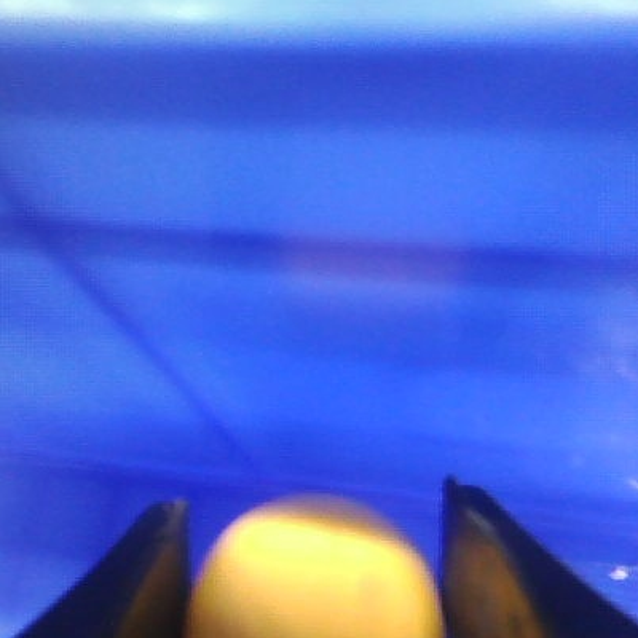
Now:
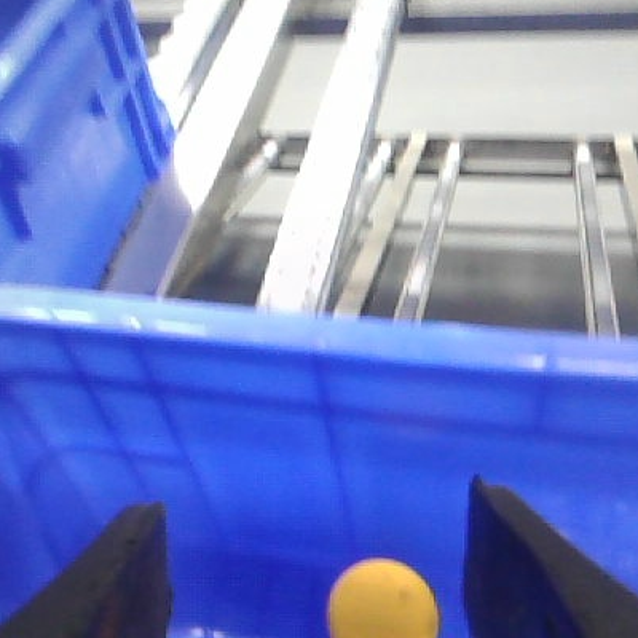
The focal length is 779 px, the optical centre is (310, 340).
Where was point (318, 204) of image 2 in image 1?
out of view
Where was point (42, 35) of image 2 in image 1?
out of view
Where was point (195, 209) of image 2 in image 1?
out of view
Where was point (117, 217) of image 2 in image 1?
out of view
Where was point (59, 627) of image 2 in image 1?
on the gripper
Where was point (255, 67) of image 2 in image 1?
out of view
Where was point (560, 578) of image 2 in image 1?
on the gripper
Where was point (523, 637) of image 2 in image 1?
on the gripper
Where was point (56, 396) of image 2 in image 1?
out of view
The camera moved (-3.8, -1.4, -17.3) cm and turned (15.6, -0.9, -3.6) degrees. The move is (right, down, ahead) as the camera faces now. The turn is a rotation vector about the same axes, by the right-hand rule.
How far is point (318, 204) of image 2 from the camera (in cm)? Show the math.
Match in image 1: out of view, so can't triangulate
Depth ≈ 50.0 cm
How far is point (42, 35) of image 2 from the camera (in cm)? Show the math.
Match in image 1: out of view, so can't triangulate
Depth ≈ 38.9 cm
